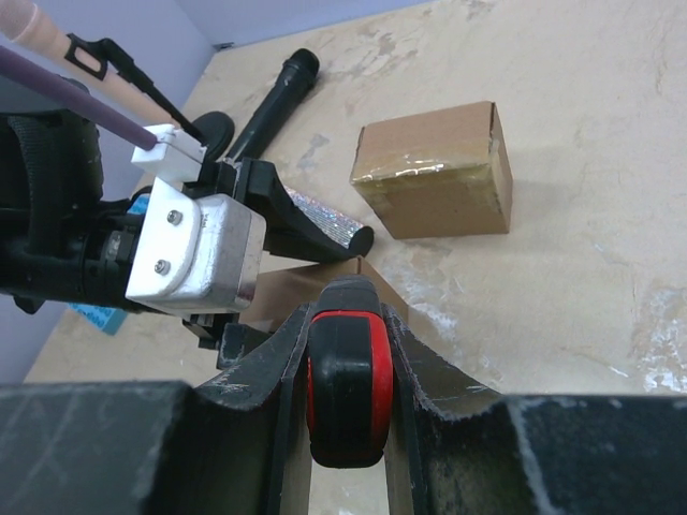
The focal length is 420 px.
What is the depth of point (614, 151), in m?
0.366
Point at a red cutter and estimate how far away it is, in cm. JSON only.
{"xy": [346, 392], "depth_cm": 9.1}
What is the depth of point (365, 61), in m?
0.585
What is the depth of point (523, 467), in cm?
3.3
